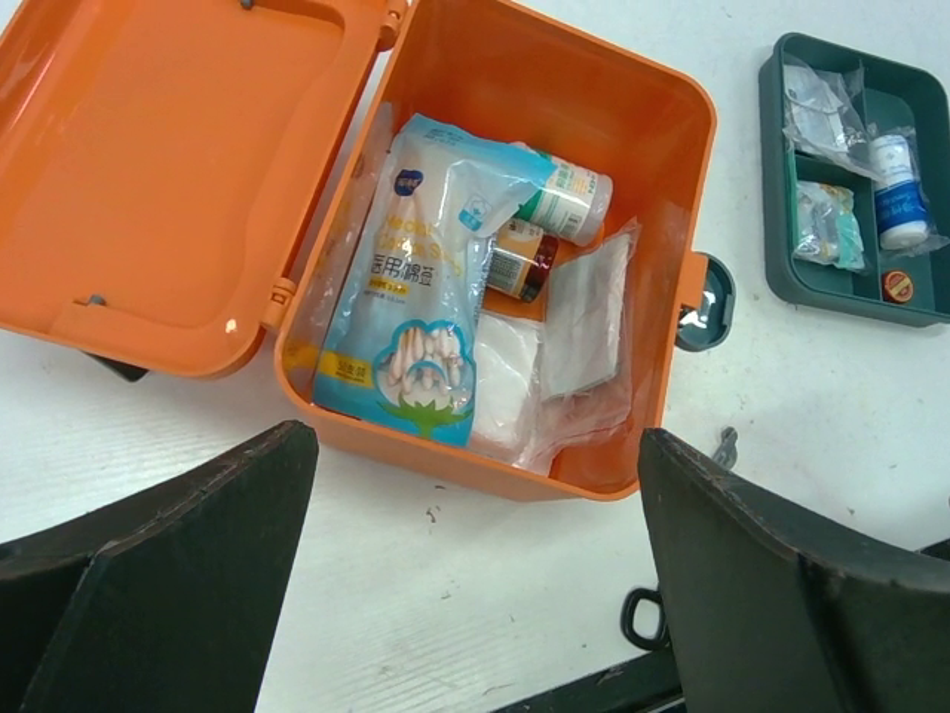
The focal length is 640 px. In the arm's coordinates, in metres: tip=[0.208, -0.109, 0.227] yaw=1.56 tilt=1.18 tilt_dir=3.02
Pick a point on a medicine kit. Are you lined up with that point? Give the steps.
Medicine kit: pixel (112, 222)
Going straight down, the gripper lands at: (386, 500)
Error right in the image ≈ -0.132 m
Error up in the image ≈ 0.109 m
Image right, in the arm's axes = (cos(yaw), sin(yaw)) = (cos(1.56), sin(1.56)) = (0.011, 1.000)
Image up, in the arm's axes = (-sin(yaw), cos(yaw)) = (-1.000, 0.011)
Move = error right × image right + error up × image up = -0.132 × (0.011, 1.000) + 0.109 × (-1.000, 0.011) = (-0.110, -0.131) m
Goal = tip + move = (0.208, -0.109) + (-0.110, -0.131) = (0.098, -0.240) m
Distance to move = √((-0.110)² + (-0.131)²) = 0.171 m
Lined up (within 0.02 m)? 0.171 ≥ 0.02, so no
